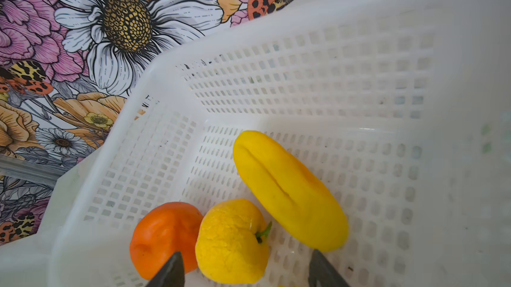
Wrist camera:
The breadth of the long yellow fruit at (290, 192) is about 0.043 m.
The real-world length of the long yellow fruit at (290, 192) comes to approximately 0.119 m.
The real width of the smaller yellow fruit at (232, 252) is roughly 0.058 m.
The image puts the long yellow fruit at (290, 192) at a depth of 0.150 m.
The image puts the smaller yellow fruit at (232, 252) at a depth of 0.148 m.
